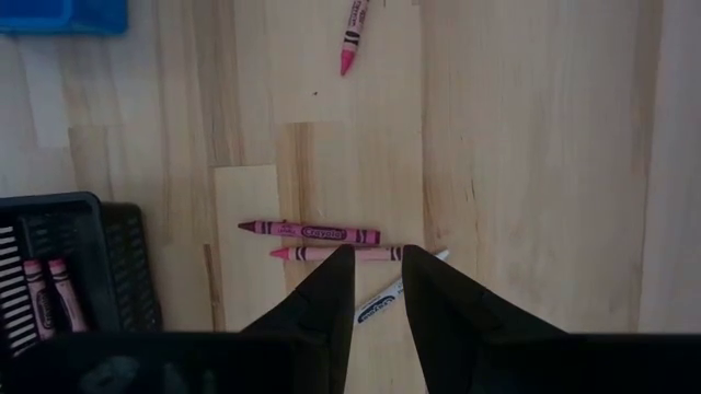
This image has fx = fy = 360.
I need to move sideways to line up with the pink crayon at (290, 253), and the move is 2 in to the left.
The TCP, moving up or down in the tool frame to center on the blue basket at (105, 18), needs to go 3 in up.
The gap between the jaw tips and the magenta crayon at (352, 235) is about 5 in.
